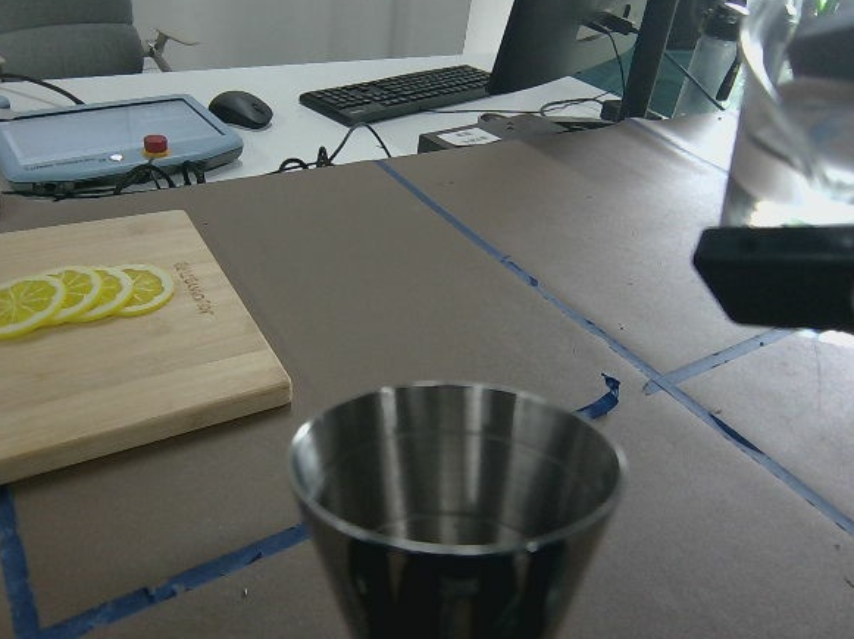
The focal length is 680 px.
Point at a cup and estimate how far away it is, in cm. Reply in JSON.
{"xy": [457, 503], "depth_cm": 17.1}
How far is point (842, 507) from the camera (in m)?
0.388
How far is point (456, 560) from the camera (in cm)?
11.4
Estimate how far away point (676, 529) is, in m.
0.363
